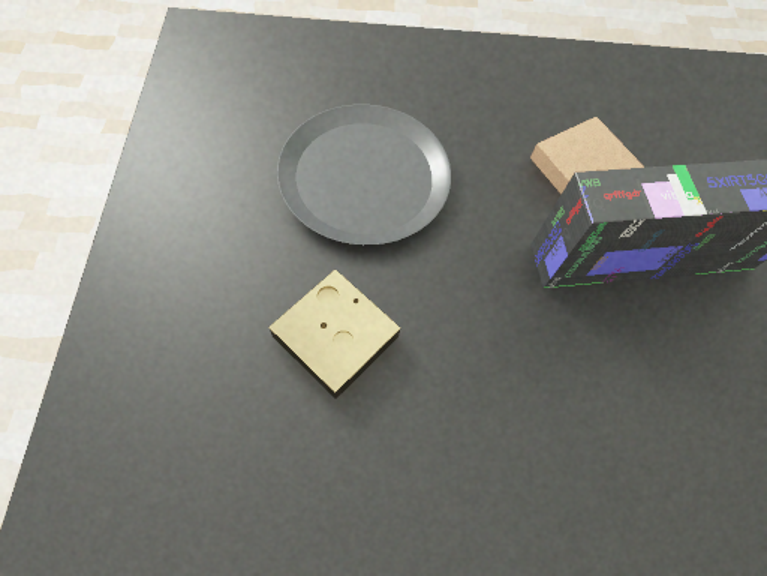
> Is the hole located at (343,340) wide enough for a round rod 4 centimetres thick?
no
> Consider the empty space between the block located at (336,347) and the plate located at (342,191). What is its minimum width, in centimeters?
4
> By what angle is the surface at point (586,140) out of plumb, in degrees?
90
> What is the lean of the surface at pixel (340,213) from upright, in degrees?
90
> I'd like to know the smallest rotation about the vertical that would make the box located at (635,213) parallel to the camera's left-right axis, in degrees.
7
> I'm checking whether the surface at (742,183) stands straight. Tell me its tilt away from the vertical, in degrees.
90
